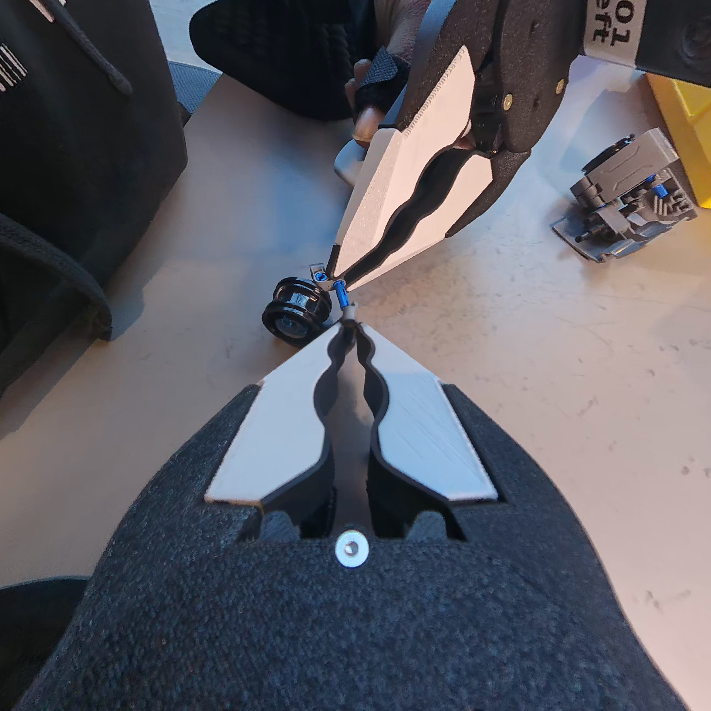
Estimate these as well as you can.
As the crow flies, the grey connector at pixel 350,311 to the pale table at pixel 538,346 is 121 millimetres.
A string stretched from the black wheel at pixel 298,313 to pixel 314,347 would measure 29 millimetres.
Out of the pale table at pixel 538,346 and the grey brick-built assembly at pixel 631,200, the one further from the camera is the grey brick-built assembly.
